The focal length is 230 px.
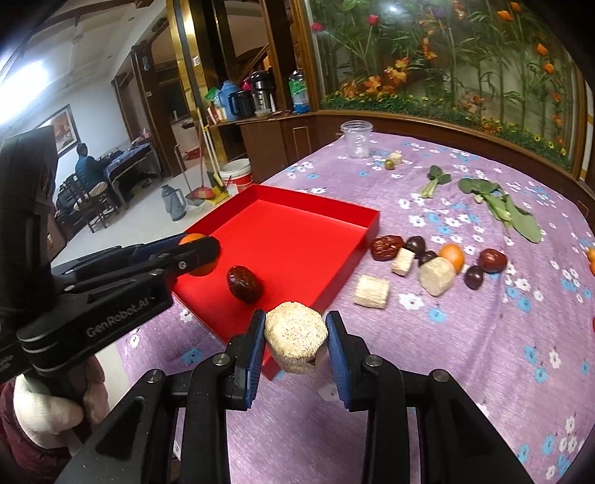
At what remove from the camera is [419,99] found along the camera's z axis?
94.5 centimetres

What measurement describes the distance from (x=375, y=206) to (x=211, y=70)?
2.152 metres

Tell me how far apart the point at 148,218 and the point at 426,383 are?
2.838 m

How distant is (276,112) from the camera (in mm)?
1475

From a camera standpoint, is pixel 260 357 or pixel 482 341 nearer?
pixel 260 357

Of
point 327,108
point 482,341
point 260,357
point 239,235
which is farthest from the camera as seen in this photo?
point 327,108

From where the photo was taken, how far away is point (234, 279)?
0.777 feet

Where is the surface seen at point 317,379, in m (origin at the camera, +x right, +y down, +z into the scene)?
(0.019, 0.103, 0.173)

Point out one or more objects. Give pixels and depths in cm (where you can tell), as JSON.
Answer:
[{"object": "clear jar", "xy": [356, 138]}, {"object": "purple floral tablecloth", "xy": [464, 353], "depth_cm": 15.6}, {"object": "red date", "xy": [245, 283], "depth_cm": 23.1}]

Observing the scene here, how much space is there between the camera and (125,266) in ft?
0.443

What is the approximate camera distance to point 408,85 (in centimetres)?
91.3

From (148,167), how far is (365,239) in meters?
4.267

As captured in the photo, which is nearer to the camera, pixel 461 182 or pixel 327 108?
pixel 461 182

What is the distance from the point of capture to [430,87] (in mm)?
849

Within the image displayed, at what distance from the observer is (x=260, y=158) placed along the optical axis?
5.501 ft

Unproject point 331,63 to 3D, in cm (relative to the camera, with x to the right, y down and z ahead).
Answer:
(24.3, -126.2, 107.7)

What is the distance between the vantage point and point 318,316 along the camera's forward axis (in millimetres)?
115

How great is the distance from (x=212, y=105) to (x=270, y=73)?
58.0 centimetres
